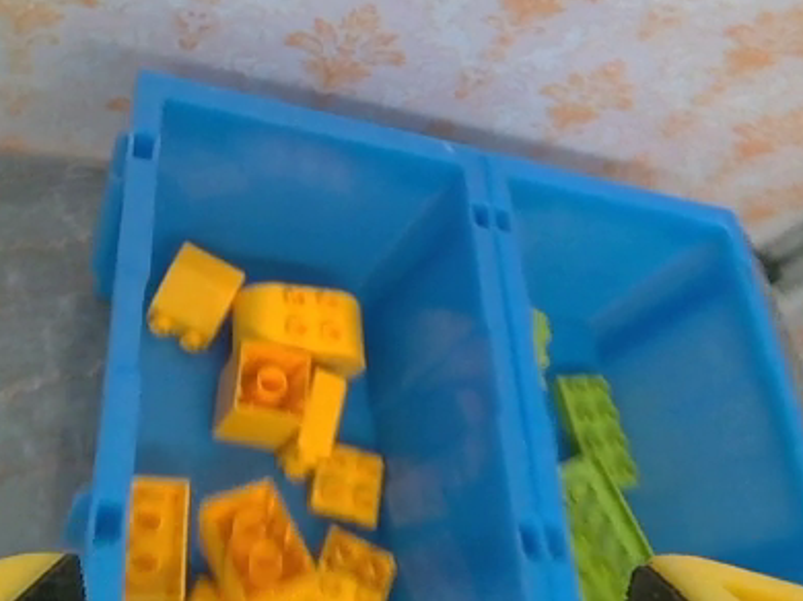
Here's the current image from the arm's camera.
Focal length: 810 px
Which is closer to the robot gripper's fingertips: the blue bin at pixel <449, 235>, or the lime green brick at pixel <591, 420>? blue bin
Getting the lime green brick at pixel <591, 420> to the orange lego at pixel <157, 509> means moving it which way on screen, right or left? left
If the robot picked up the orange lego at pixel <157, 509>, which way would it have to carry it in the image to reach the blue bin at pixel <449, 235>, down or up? up
